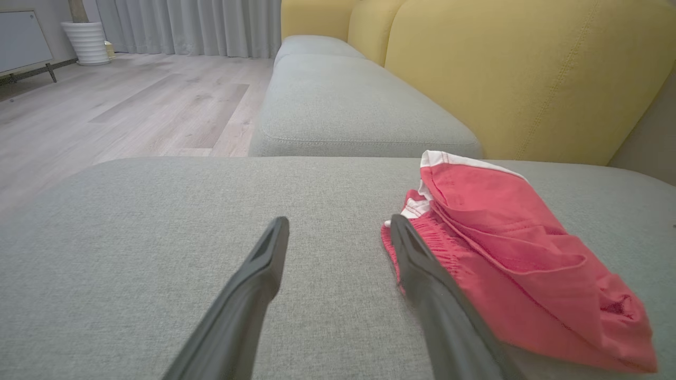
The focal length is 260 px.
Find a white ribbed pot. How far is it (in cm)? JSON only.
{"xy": [85, 32], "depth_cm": 228.3}
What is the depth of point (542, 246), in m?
0.166
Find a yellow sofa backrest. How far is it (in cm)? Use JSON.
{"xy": [543, 69], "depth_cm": 51.6}
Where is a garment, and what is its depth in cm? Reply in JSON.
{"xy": [560, 307], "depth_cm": 14.5}
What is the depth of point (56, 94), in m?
1.673
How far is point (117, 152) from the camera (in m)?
1.082
